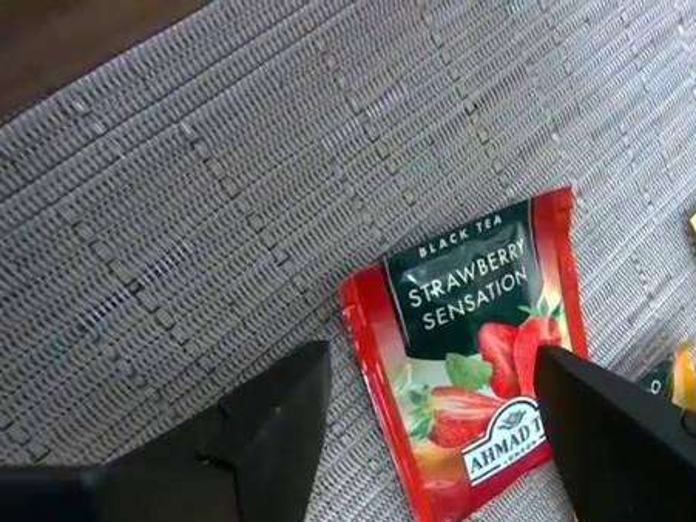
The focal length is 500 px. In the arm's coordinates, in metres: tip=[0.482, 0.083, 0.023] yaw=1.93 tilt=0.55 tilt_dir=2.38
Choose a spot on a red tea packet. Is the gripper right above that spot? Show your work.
Red tea packet: pixel (469, 363)
Spot straight below the gripper: (421, 360)
Error right in the picture ≈ 0.014 m
Error up in the picture ≈ -0.002 m
Picture right, in the arm's axes = (cos(yaw), sin(yaw)) = (cos(1.93), sin(1.93)) = (-0.352, 0.936)
Picture up, in the arm's axes = (-sin(yaw), cos(yaw)) = (-0.936, -0.352)
Move = error right × picture right + error up × picture up = 0.014 × (-0.352, 0.936) + (-0.002) × (-0.936, -0.352) = (-0.003, 0.014) m
Goal = tip + move = (0.482, 0.083) + (-0.003, 0.014) = (0.479, 0.097) m
Length of the move = √((-0.003)² + 0.014²) = 0.014 m
Lined up (within 0.02 m)? 0.014 < 0.02, so yes
